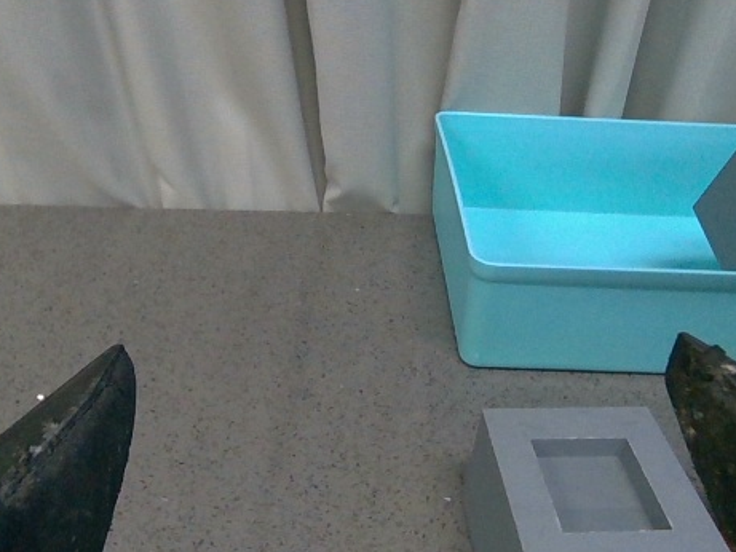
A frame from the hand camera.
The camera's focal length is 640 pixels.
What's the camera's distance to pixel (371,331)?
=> 50.1 centimeters
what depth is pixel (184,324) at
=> 49.5 centimeters
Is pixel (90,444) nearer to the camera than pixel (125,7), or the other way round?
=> Pixel (90,444)
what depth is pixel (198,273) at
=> 54.7 centimeters
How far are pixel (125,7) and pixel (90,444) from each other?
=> 52.2 centimeters
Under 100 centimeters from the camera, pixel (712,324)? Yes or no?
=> Yes
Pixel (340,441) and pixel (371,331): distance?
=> 10.9 centimeters
